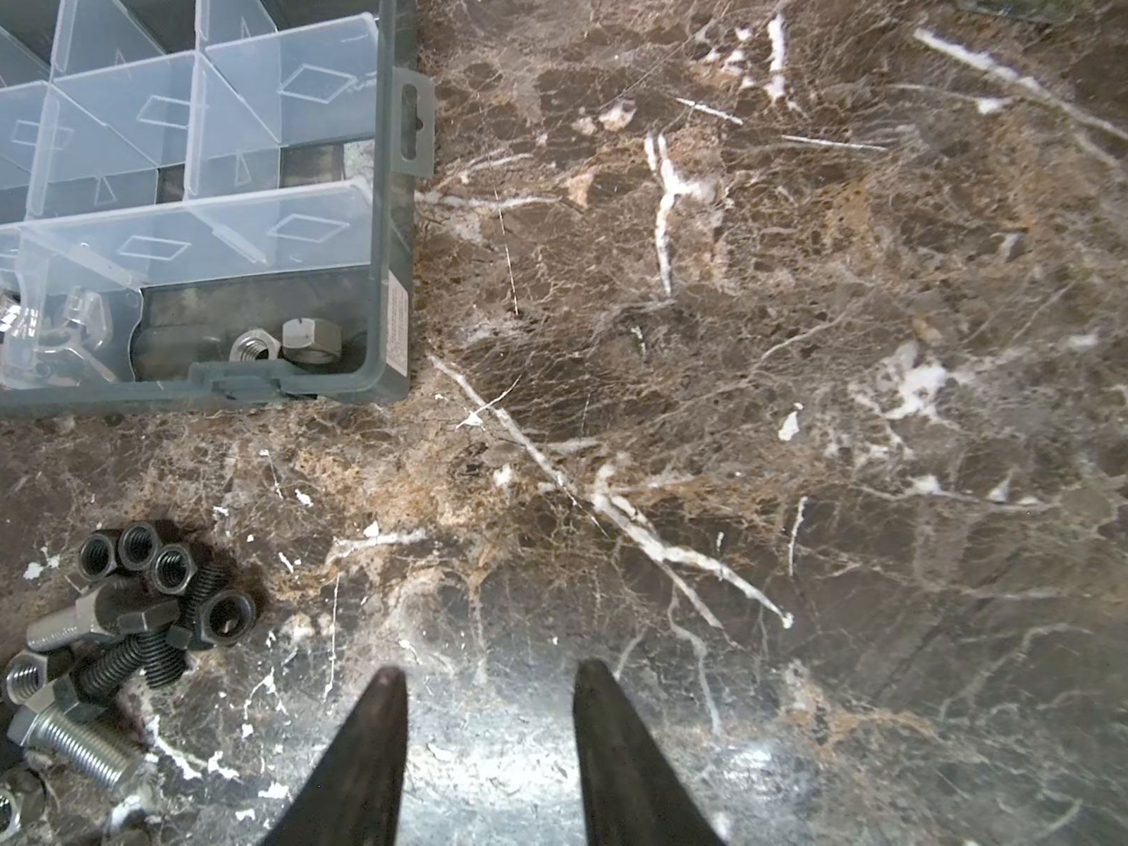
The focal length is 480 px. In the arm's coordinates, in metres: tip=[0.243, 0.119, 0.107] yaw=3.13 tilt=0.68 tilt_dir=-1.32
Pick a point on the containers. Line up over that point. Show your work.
Containers: pixel (388, 219)
Spot straight below the gripper: (540, 603)
Offset right in the image ≈ -0.049 m
Offset up in the image ≈ 0.132 m
Image right, in the arm's axes = (cos(yaw), sin(yaw)) = (cos(3.13), sin(3.13)) = (-1.000, 0.012)
Image up, in the arm's axes = (-sin(yaw), cos(yaw)) = (-0.012, -1.000)
Move = offset right · image right + offset up · image up = -0.049 · (-1.000, 0.012) + 0.132 · (-0.012, -1.000) = (0.047, -0.133) m
New position = tip + move = (0.243, 0.119) + (0.047, -0.133) = (0.290, -0.014) m
Length of the move = √(0.047² + (-0.133)²) = 0.141 m
Lined up before the move (within 0.02 m)? 0.141 ≥ 0.02, so no
